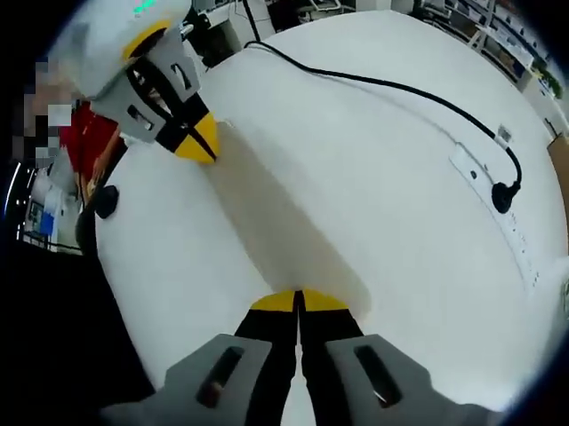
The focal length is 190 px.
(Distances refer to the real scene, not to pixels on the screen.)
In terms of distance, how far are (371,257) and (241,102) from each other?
253 mm

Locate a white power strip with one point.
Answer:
(481, 185)

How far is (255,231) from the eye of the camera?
0.564ft

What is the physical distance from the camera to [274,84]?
228 millimetres

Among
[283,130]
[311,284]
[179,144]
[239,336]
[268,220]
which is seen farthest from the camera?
[283,130]

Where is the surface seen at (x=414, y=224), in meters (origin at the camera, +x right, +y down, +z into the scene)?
(0.108, 0.015, 0.144)

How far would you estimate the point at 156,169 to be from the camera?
233 millimetres

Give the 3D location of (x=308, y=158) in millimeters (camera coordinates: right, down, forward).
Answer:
(14, -49, 182)

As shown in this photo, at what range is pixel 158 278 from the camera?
0.181m

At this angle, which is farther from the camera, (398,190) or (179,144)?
(398,190)

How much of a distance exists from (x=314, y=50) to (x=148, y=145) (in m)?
0.350

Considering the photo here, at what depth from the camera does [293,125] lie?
19.8 centimetres

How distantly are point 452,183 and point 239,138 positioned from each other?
24.8cm

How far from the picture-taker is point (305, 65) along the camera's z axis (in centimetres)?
23.2

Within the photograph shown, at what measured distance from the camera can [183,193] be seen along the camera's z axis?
20.4 centimetres

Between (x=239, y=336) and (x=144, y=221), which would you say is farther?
(x=144, y=221)

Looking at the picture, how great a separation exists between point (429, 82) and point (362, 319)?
1.081ft

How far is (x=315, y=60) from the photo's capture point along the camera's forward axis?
0.762 feet
